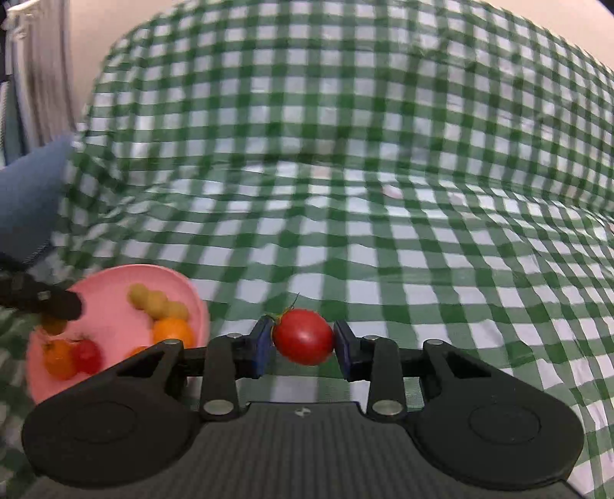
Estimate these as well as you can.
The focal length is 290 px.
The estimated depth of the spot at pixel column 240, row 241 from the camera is 36.6 centimetres.
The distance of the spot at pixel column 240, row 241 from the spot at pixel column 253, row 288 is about 9.2 centimetres.
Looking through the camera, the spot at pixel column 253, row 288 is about 29.7 centimetres away.
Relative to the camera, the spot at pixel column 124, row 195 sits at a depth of 47.8 centimetres.
